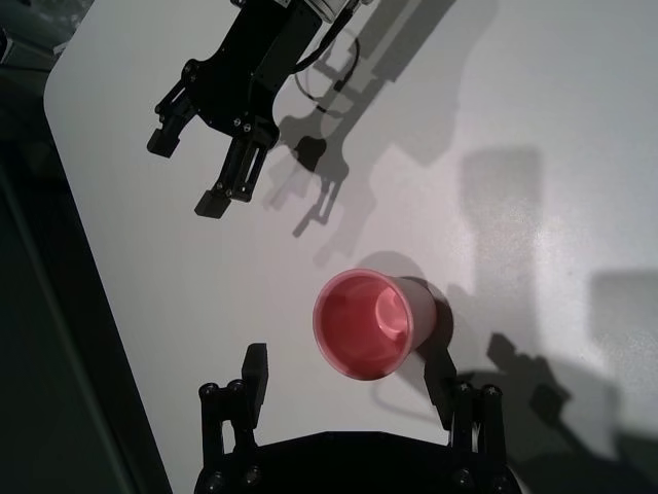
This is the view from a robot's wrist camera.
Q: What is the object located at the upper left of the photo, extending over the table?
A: A black robotic gripper
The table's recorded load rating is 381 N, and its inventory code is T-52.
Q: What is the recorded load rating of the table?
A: 381 N
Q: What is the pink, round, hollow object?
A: The pink, round, hollow object is a cup.
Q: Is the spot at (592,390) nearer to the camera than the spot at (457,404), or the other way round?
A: The spot at (457,404)
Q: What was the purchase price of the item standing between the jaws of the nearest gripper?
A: The purchase price cannot be determined from the photo.
